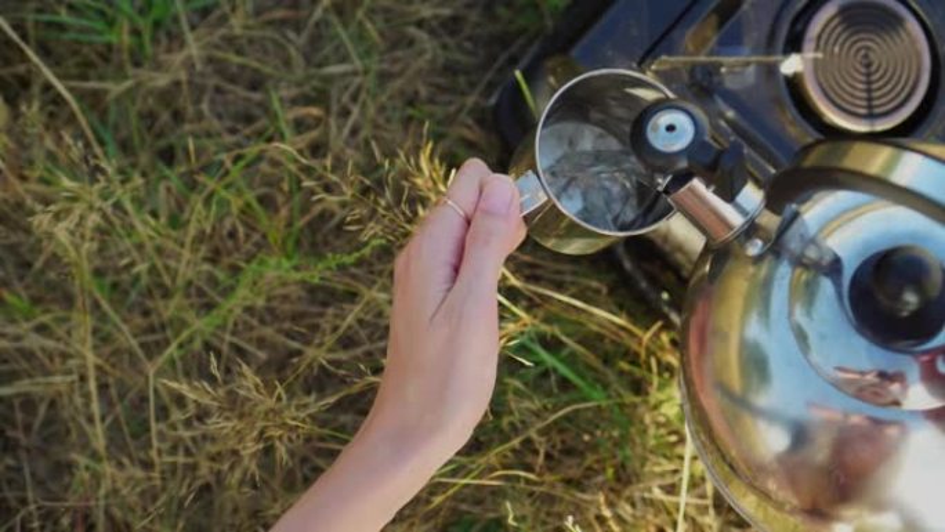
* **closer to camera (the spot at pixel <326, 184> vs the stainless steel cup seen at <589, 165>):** The stainless steel cup seen at <589, 165>
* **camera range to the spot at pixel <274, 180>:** 125 cm
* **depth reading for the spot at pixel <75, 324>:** 122 cm
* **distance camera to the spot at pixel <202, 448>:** 122 cm
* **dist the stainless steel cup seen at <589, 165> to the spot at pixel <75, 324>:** 38 cm
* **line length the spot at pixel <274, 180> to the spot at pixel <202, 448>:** 17 cm
